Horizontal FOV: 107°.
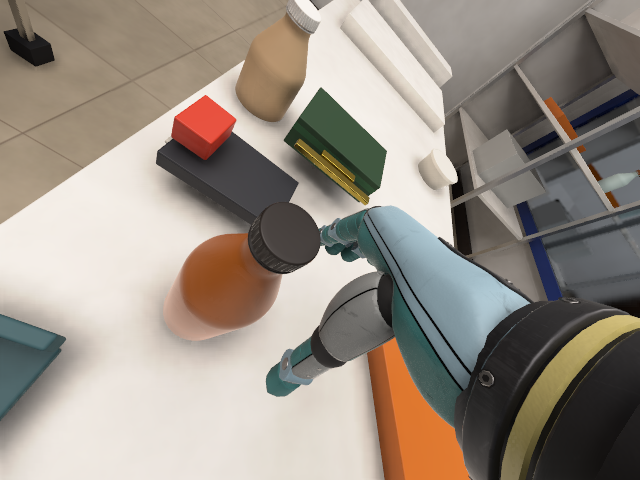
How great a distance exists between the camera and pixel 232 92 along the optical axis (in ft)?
1.318

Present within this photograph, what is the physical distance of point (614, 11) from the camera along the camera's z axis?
1.824 m

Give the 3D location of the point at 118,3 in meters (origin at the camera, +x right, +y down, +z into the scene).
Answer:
(-1.034, -1.214, 1.226)

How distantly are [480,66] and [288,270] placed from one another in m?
3.481

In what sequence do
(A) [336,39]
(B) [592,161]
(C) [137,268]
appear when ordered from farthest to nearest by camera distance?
(B) [592,161], (A) [336,39], (C) [137,268]

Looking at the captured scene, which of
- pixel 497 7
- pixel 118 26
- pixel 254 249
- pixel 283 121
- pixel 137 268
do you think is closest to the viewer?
pixel 254 249

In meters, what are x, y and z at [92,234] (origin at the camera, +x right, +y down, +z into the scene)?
(-0.214, -0.005, 0.225)

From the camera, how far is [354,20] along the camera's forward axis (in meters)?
0.788

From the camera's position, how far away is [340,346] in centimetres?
10.7

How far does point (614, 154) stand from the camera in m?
1.798

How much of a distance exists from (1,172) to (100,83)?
0.539 metres

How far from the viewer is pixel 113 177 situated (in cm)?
25.3

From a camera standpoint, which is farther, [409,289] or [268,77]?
[268,77]

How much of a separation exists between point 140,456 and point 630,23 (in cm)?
305.0

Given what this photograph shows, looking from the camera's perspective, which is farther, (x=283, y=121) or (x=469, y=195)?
(x=469, y=195)

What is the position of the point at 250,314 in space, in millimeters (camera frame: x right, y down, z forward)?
(-44, 47, 150)

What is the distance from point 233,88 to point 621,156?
107.98 inches

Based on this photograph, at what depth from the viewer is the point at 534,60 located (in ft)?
7.025

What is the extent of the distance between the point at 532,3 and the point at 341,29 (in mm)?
2607

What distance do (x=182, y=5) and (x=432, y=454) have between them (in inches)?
91.95

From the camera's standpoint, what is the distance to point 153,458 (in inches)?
7.63

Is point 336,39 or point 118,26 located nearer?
point 336,39

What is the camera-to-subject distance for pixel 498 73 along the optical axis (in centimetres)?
227.9
